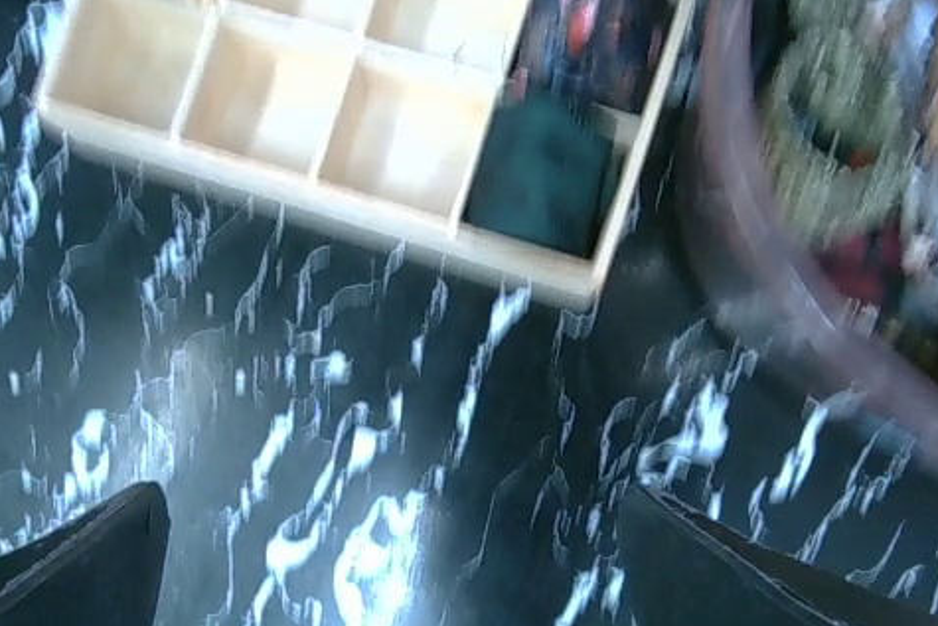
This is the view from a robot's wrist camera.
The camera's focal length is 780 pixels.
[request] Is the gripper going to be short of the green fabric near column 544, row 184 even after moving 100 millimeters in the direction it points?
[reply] Yes
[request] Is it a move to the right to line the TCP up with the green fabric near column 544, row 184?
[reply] Yes
